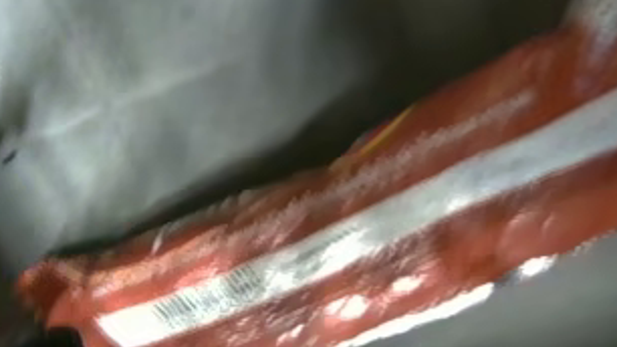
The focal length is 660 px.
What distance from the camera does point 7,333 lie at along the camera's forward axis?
15.8cm

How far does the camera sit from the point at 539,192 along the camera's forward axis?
0.11m

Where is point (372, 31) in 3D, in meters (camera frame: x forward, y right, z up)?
(0.138, 0.014, 0.030)

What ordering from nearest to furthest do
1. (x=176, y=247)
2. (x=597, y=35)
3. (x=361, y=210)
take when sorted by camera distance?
1. (x=597, y=35)
2. (x=361, y=210)
3. (x=176, y=247)

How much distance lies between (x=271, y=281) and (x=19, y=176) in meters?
0.07

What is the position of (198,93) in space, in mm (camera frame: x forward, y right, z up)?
(148, -24, 18)

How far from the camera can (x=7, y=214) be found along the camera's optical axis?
0.525 feet

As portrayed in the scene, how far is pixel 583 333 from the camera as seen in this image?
0.503 ft

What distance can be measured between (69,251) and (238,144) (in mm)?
50

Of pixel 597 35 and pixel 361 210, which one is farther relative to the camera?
pixel 361 210

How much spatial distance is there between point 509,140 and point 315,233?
0.04m

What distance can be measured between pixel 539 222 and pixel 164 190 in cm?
8.7

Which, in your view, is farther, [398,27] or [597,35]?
[398,27]

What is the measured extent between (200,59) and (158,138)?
21 mm

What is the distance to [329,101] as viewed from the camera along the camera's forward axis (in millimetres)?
145

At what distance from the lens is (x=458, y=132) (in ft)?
0.36

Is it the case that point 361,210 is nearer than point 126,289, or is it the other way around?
point 361,210

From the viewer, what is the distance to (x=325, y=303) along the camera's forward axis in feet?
0.43

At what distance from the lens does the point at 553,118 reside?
0.338 ft

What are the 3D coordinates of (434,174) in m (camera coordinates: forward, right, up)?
(0.114, 0.022, 0.000)

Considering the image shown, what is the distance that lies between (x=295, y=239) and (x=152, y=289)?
0.120 ft

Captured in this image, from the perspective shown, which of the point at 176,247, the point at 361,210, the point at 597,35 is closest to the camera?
the point at 597,35

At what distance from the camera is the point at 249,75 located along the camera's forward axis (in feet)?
0.48
